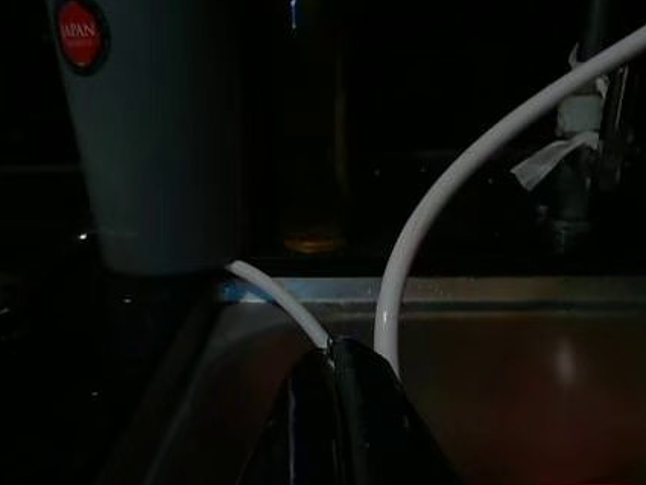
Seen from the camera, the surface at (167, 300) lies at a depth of 39 cm.
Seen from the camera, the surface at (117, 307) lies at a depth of 38 cm.
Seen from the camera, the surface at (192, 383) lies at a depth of 36 cm.
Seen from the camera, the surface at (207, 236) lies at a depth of 43 cm.
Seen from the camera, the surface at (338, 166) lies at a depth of 45 cm.
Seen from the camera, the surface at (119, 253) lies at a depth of 43 cm.
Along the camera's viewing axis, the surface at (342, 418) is 8 cm out.
